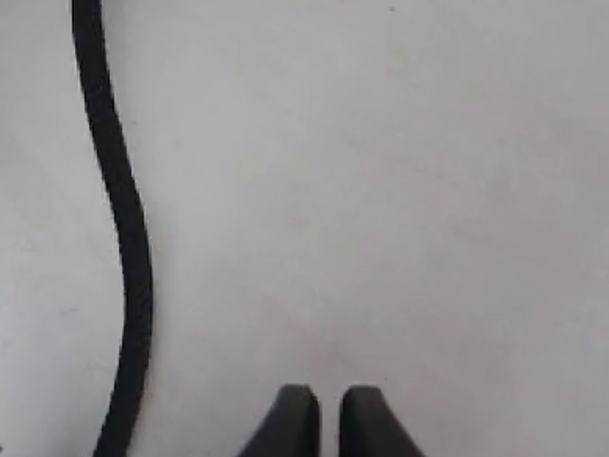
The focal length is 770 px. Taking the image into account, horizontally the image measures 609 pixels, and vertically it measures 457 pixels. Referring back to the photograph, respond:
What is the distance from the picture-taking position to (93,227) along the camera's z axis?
7.22 inches

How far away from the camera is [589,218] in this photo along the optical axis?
210 mm

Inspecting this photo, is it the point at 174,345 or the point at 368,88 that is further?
the point at 368,88

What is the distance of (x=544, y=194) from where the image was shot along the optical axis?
20.9cm

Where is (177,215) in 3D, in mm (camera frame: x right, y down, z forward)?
(-31, -3, 188)

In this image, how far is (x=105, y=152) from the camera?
0.186 meters

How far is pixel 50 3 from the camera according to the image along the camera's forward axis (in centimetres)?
19.2

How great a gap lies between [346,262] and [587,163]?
0.075 m

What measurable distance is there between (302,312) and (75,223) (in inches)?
2.29

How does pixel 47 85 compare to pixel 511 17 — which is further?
pixel 511 17

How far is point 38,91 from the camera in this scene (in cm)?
18.7

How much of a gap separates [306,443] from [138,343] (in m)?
0.091

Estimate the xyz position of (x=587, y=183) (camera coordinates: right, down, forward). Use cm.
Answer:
(7.8, -1.2, 21.2)

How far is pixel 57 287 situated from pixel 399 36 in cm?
11.0

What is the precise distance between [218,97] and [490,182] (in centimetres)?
7.5

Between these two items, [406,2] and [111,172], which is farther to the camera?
[406,2]

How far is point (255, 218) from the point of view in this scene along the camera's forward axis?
0.192 m

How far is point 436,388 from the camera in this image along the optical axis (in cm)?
19.2

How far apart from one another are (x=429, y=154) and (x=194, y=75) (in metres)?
0.064

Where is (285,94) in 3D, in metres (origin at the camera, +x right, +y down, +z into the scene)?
(-0.005, -0.034, 0.200)

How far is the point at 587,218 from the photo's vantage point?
0.210m
